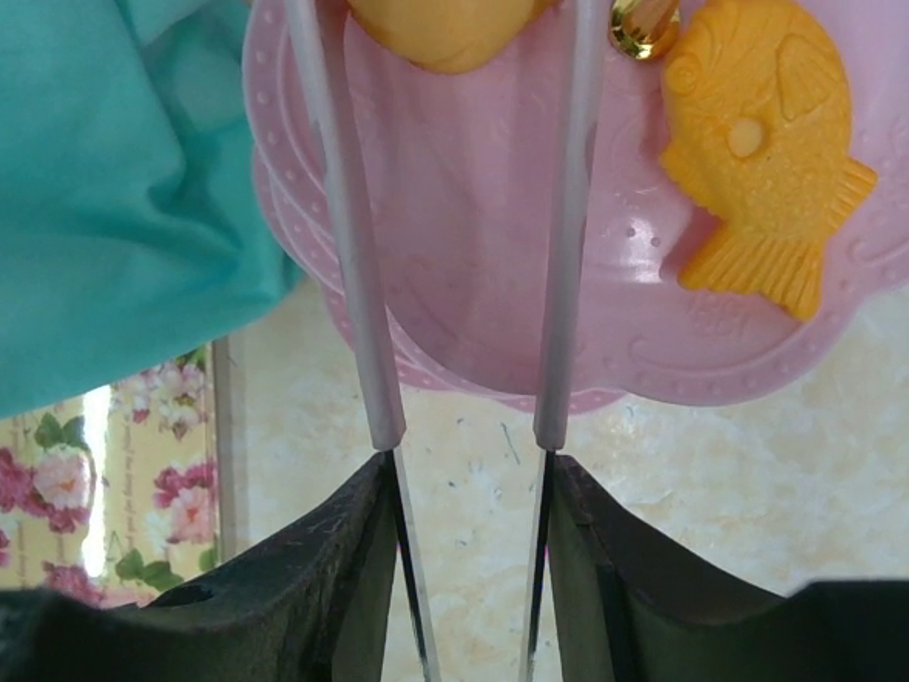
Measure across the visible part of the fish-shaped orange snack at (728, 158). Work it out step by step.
Actual size ≈ 3.5 cm
Endpoints: (661, 158), (849, 158)
Size in the image = 849 - 661 = 188 px
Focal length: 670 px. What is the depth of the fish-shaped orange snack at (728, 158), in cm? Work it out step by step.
Depth = focal length * actual size / size in the image = 670 * 3.5 / 188 = 12.5 cm
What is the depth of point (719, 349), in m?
0.143
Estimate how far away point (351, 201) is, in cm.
12.3
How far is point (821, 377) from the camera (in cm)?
35.5
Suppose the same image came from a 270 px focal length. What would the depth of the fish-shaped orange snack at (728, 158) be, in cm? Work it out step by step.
Depth = focal length * actual size / size in the image = 270 * 3.5 / 188 = 5.0 cm
